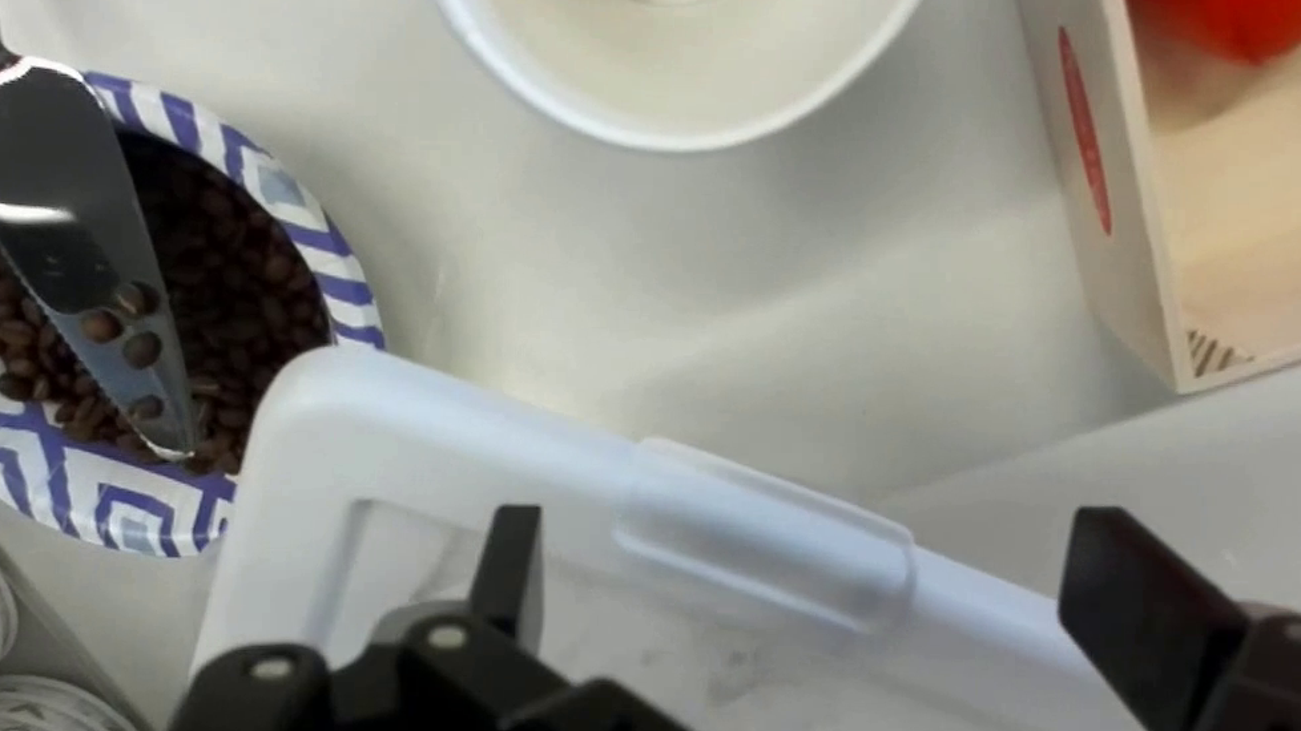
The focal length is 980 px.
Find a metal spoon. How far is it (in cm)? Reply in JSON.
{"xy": [28, 130], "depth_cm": 24.4}
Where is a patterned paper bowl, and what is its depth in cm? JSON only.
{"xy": [152, 509], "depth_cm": 30.9}
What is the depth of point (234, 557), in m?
0.20
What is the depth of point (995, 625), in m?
0.19
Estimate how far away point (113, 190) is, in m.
0.25
